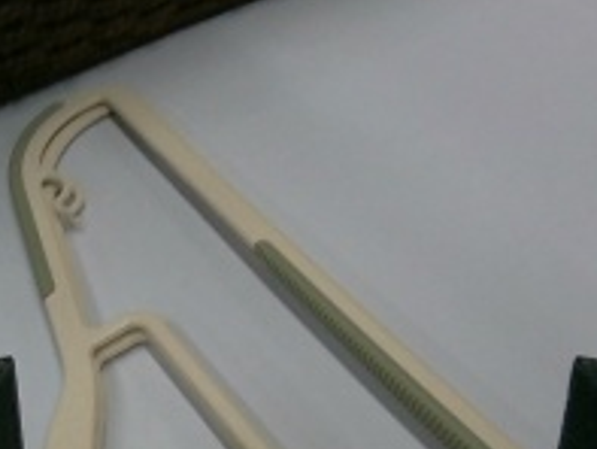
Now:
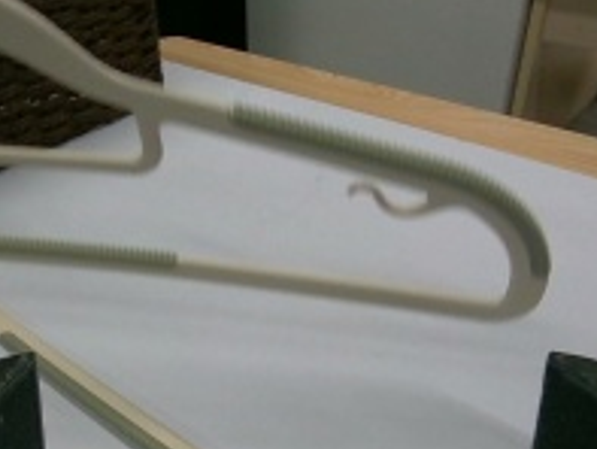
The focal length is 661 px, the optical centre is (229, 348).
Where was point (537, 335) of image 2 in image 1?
out of view
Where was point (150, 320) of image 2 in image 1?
[473, 261]
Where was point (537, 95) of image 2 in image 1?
out of view
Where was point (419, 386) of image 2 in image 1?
out of view
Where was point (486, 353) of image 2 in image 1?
out of view
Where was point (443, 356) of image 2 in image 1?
out of view
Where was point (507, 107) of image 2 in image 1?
out of view
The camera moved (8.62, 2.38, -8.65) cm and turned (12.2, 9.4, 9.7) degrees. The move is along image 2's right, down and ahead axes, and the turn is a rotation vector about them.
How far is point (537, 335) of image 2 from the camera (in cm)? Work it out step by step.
In image 1: out of view, so can't triangulate
Depth by eye: about 30.4 cm
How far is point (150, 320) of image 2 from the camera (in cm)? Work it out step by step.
In image 1: (473, 261)
Lens distortion: small
Corrected for the turn = (473, 261) rotated by (-12.2, -9.4, -9.7) degrees = (349, 374)
Parallax in x = 349 - 150 = 199 px
Pixels from centre = 349 - 229 = 120 px
Depth = (focal length * move right - pixels from centre * move ahead) / parallax = (661 * 8.62 - 120 * (-8.65)) / 199 = (5697.82 - (-1038)) / 199 = 6735.82 / 199 = 33.8 cm
